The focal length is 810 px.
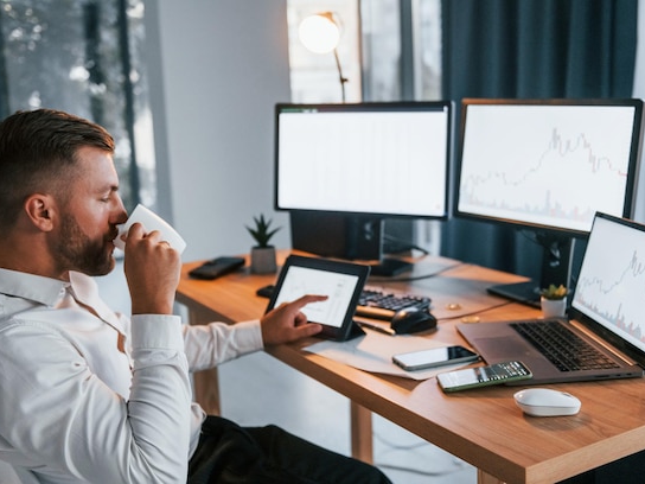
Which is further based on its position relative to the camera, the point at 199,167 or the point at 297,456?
the point at 199,167

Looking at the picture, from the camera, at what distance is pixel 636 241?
4.76 ft

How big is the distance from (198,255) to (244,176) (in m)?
0.44

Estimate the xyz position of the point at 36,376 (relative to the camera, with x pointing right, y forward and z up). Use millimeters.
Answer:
(-406, 1136, -191)

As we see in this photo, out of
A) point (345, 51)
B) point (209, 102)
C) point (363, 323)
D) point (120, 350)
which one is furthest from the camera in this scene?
point (345, 51)

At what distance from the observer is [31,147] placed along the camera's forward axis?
1273 millimetres

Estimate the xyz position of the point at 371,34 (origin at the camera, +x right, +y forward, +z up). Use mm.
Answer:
(260, 4275, 1096)

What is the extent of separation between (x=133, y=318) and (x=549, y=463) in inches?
25.9

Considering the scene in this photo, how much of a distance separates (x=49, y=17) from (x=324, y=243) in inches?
124

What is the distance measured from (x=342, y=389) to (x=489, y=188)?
78cm

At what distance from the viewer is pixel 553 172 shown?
1870 mm

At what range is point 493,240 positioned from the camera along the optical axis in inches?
130

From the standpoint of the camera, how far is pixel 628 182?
1710 mm

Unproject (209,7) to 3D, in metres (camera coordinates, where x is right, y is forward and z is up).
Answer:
(-0.51, 3.64, 1.06)

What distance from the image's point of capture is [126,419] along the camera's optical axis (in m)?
1.17

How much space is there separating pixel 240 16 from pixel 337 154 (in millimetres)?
1720

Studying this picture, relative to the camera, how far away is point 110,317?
4.99ft

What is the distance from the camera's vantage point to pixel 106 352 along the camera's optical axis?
137cm

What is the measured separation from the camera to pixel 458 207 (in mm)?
2147

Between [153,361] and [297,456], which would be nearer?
[153,361]

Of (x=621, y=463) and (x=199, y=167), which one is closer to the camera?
(x=621, y=463)

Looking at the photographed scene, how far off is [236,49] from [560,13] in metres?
1.51

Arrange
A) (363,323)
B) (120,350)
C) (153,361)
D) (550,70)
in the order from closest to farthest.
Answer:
(153,361) → (120,350) → (363,323) → (550,70)
